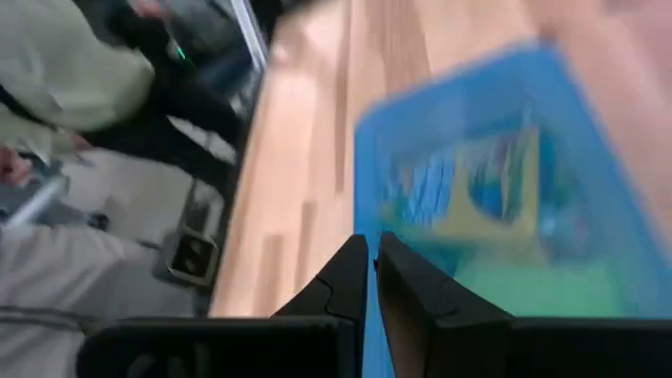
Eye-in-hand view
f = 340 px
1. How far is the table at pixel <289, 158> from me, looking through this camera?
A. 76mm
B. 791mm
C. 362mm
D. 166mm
C.
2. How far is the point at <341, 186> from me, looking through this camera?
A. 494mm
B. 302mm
B.
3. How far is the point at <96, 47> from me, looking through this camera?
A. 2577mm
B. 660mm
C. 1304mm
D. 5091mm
B.
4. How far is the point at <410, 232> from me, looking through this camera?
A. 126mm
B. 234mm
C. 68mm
B.
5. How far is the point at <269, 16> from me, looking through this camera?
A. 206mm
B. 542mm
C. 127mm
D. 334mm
B.
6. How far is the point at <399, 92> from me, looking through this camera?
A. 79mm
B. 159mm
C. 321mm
C.
